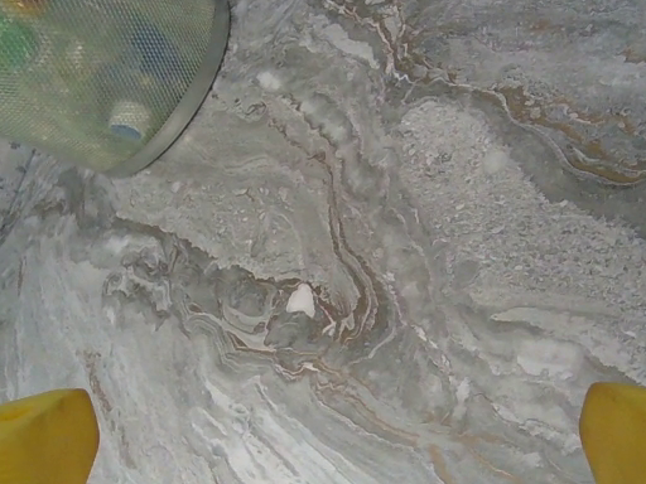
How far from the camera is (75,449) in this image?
0.09 meters

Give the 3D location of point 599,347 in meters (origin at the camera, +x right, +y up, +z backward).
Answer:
(0.103, -0.039, -0.181)

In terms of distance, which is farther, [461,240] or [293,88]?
[293,88]

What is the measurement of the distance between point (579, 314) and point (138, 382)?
0.29m

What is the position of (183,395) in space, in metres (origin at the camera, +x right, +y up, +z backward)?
(-0.088, -0.097, -0.316)

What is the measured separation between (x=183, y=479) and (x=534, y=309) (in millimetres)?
222

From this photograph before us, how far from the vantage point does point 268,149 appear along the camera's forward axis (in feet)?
1.12

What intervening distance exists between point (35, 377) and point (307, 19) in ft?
1.26

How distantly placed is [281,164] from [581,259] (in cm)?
19.5

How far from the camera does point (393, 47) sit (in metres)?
0.30

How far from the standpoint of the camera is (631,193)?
0.19 metres

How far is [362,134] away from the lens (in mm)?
289

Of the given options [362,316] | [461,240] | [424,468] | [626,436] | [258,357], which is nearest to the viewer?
[626,436]

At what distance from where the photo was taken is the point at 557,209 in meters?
0.20

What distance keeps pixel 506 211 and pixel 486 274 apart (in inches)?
1.19

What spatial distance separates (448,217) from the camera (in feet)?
0.78

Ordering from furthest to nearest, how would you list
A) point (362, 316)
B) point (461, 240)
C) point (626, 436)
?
point (362, 316)
point (461, 240)
point (626, 436)

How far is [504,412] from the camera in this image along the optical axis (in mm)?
195

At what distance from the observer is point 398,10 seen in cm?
30.3

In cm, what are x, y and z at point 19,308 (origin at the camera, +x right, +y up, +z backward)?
(-31.3, -6.8, -51.5)

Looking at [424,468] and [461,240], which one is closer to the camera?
[424,468]

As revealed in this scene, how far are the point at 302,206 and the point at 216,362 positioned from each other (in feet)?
0.36

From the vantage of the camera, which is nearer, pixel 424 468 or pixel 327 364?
pixel 424 468
